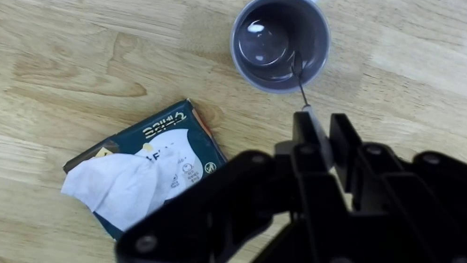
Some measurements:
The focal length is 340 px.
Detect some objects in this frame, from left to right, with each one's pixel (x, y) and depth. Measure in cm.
white tissue: [122, 189], 39.1 cm
dark green box: [182, 114], 38.8 cm

